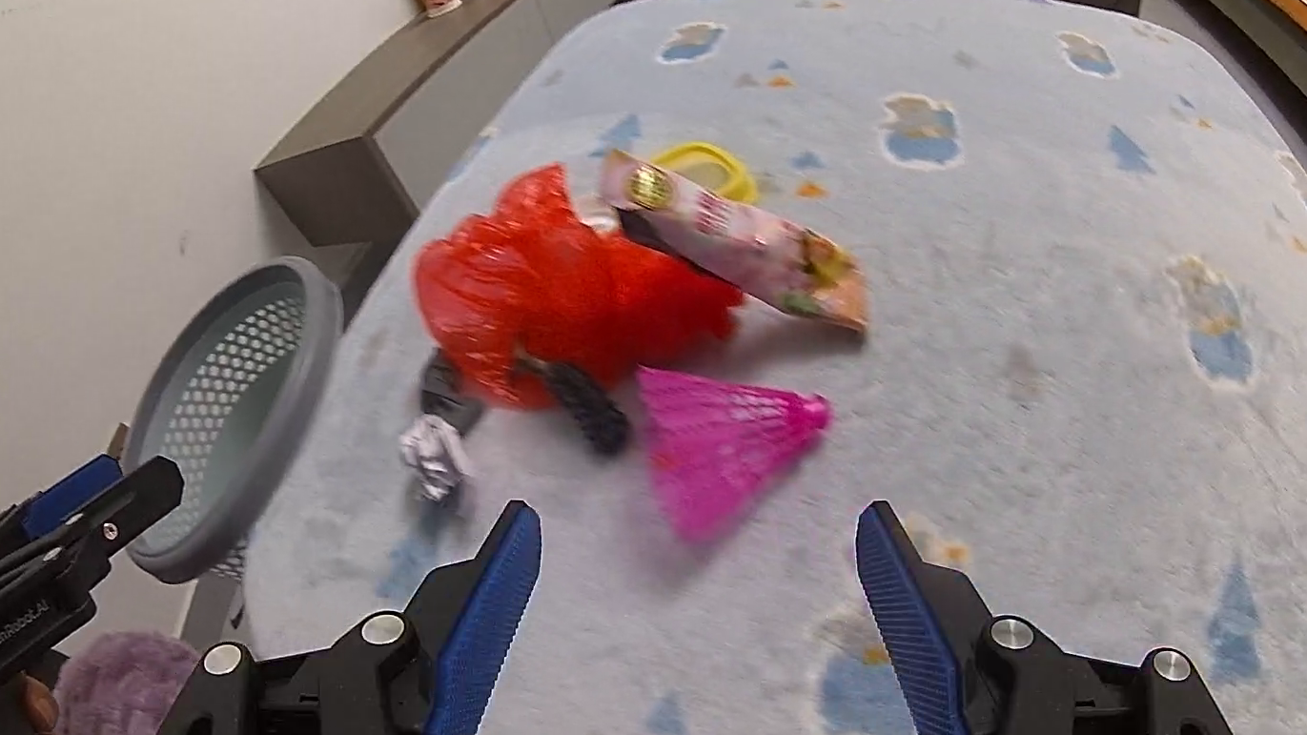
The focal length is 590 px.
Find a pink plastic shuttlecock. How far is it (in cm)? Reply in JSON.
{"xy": [719, 440], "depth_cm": 21.9}
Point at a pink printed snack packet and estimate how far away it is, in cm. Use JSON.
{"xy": [777, 259], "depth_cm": 23.2}
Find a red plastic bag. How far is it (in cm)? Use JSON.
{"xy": [528, 276], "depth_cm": 25.8}
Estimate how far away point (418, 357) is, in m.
0.30
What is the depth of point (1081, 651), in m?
0.16
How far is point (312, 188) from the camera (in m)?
0.76
